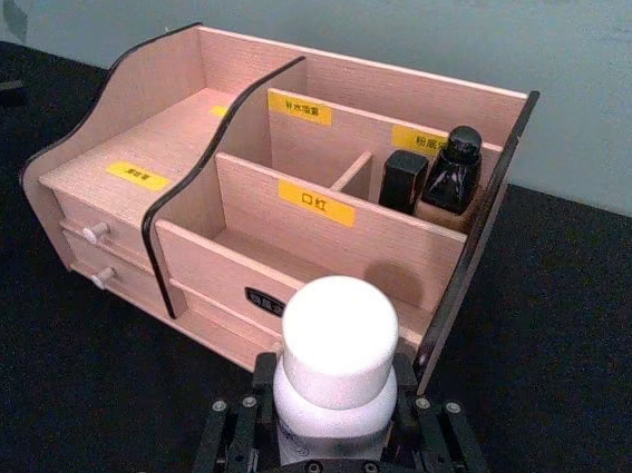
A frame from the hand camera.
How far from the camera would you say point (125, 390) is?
The distance between the lens and point (125, 390) is 0.268m.
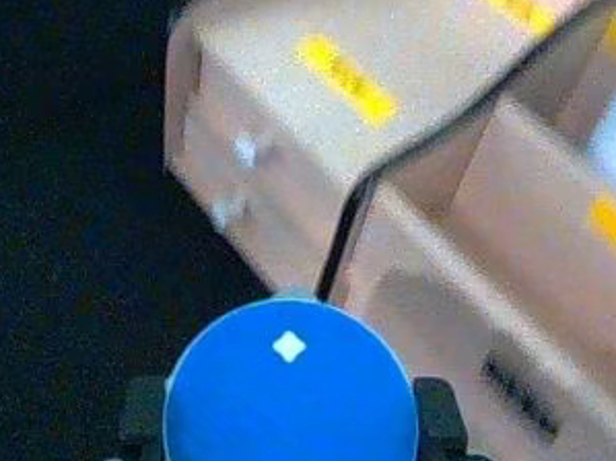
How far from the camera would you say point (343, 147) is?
The distance between the lens and point (343, 147) is 0.300m.
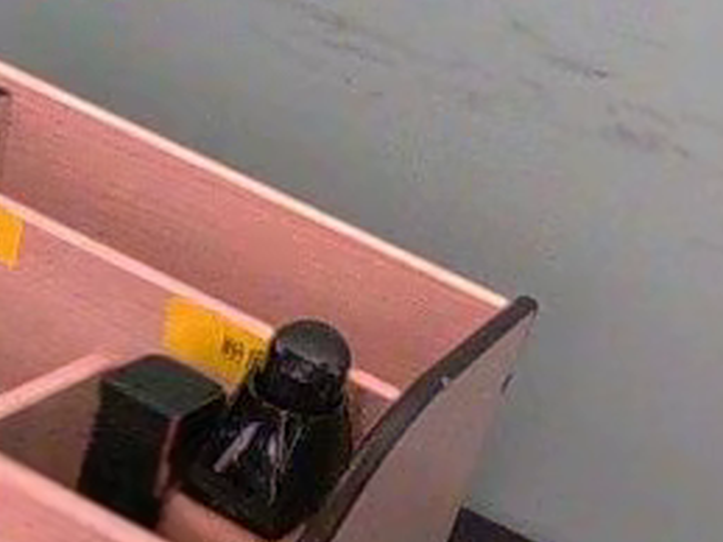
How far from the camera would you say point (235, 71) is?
The distance between the lens and point (235, 71) is 0.454m.
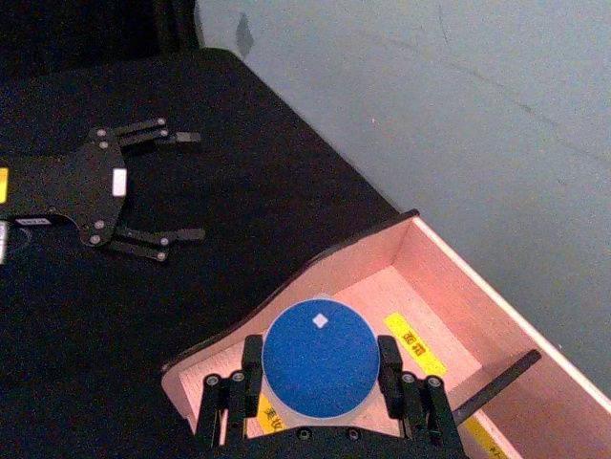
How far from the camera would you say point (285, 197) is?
The distance between the lens and point (285, 197) is 0.456m.
